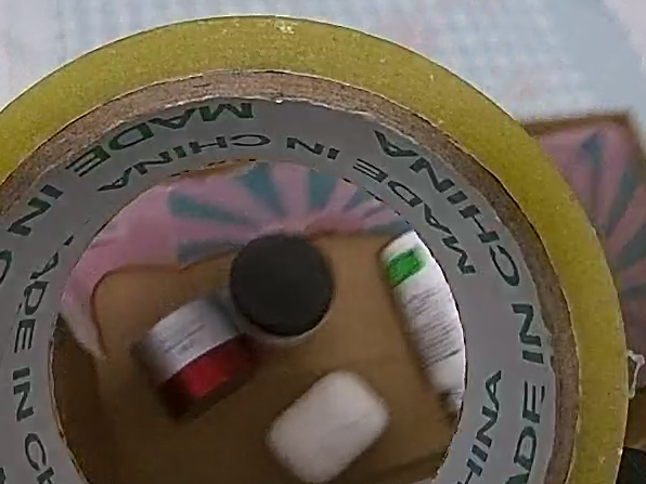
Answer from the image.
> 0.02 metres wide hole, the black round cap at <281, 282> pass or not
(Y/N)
N.
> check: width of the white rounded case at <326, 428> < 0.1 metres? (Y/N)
Y.
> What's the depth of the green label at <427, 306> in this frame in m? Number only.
0.348
